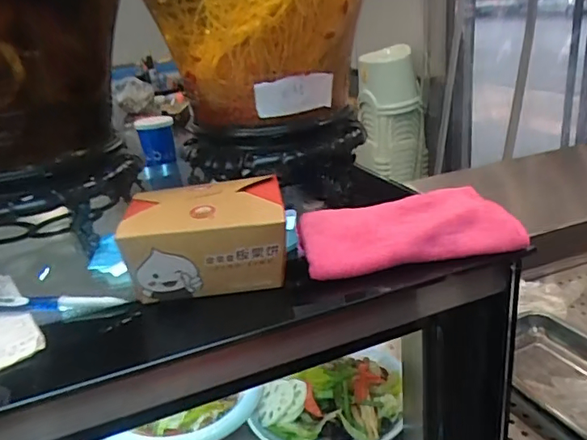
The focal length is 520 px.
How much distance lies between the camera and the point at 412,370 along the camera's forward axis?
602 millimetres

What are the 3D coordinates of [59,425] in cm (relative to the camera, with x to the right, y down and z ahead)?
(-16.0, 14.0, 35.7)

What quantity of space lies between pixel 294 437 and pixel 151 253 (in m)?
0.332

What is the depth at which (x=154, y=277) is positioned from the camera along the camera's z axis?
405 mm

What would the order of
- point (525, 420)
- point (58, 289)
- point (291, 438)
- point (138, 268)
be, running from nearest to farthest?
point (138, 268)
point (58, 289)
point (291, 438)
point (525, 420)

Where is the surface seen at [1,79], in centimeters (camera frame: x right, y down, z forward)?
(-23.6, -11.3, 42.1)

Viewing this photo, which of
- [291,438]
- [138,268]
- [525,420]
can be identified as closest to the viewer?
[138,268]

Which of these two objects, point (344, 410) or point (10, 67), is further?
point (344, 410)

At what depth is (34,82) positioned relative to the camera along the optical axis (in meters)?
0.439

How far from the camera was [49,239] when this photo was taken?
506mm

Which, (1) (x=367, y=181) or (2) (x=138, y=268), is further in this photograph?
(1) (x=367, y=181)

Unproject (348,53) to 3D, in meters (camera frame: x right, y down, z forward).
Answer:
(0.061, -0.186, 0.584)

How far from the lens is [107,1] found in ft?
1.579

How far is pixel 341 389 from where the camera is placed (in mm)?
635

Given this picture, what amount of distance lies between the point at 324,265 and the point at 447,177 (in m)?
0.305

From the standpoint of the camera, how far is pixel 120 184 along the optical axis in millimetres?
537

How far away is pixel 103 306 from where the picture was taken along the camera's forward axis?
420mm

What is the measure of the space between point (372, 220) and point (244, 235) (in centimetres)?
12.7

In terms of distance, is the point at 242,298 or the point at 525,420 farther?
the point at 525,420

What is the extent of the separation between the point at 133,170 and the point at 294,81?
0.192 metres

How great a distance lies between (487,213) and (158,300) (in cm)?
29.4

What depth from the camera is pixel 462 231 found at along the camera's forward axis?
1.455 ft

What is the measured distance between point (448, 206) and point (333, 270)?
12.8 centimetres
